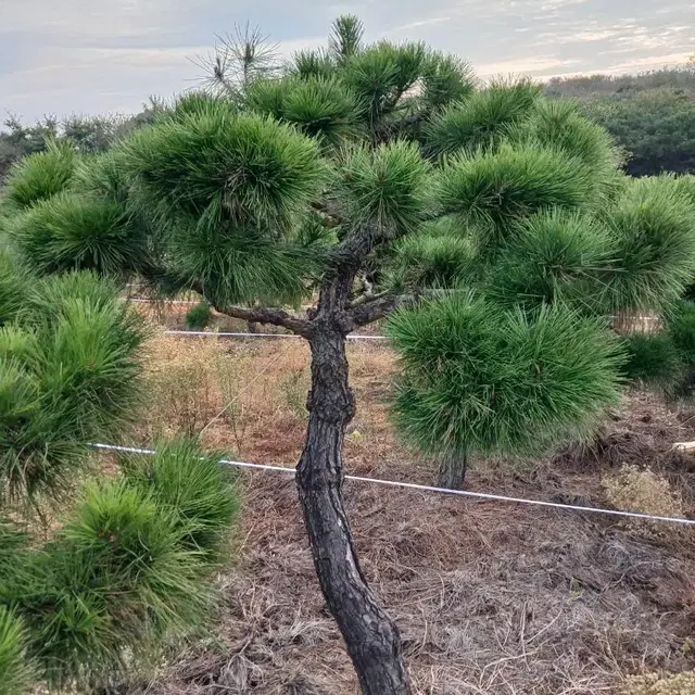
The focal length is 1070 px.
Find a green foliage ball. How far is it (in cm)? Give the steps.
Position in the image: (225, 171)
Opposite edges: (123, 160), (323, 179)
Apparent span = sqrt((323 - 123)^2 + (179 - 160)^2) = 201 px
Physical span ≈ 51.9 cm
Distance from the camera = focal length * physical span / apparent span = 1070 * 51.9 / 201 = 276.3 cm
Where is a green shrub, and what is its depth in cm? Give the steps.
Position in the image: (500, 376)
Opposite edges: (400, 376), (619, 380)
Apparent span = sqrt((619 - 400)^2 + (380 - 376)^2) = 219 px
Physical span ≈ 55.5 cm
Distance from the camera = focal length * physical span / apparent span = 1070 * 55.5 / 219 = 271.2 cm
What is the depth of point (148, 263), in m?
3.240
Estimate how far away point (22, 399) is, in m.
2.327
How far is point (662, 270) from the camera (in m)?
3.071
